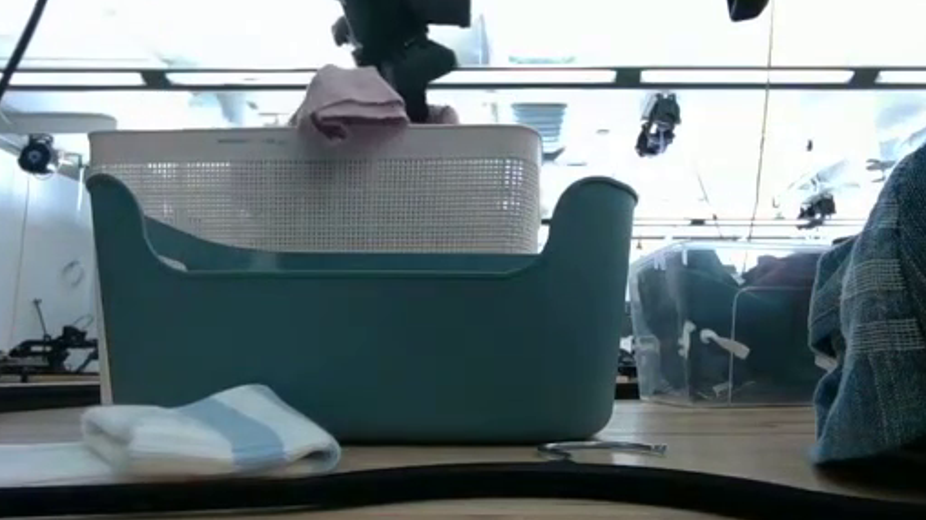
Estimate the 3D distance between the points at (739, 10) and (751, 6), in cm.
0.8
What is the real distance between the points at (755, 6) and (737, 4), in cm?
1.5
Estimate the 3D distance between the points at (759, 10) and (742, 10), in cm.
1.2
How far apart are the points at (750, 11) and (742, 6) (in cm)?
1.1
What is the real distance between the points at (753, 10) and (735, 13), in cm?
1.2
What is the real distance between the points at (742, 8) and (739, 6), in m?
0.004
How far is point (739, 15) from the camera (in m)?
0.416
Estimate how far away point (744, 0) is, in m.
0.399
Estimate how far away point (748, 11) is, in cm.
41.3
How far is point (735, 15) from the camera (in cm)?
41.6
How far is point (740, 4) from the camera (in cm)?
40.3
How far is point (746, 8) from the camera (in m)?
0.408
